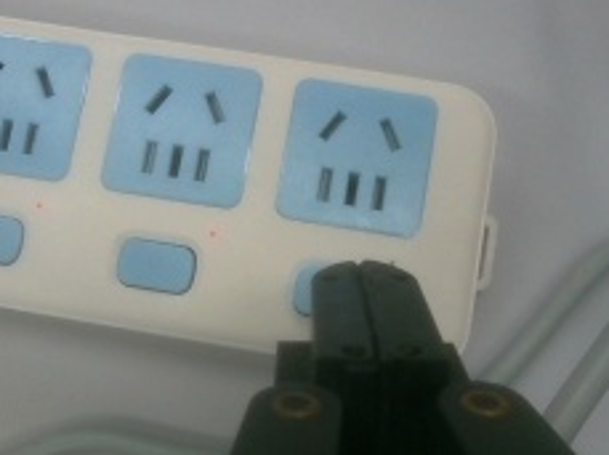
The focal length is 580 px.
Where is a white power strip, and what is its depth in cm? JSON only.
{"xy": [123, 182], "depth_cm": 13.6}
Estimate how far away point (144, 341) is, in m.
0.162
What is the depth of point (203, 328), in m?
0.134
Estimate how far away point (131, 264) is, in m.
0.135
